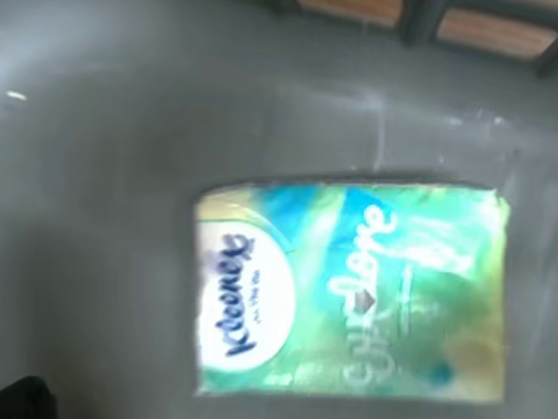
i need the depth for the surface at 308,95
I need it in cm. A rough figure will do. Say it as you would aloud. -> fourteen centimetres
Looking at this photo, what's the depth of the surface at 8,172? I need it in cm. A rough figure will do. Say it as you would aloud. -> sixteen centimetres
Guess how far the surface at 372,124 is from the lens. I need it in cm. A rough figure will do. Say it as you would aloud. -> fourteen centimetres
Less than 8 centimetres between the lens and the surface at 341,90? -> no
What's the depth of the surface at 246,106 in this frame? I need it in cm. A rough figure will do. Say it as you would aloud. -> fifteen centimetres
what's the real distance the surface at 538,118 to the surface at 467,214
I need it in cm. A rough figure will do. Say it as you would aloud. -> three centimetres
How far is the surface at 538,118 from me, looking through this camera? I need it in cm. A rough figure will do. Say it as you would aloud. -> thirteen centimetres
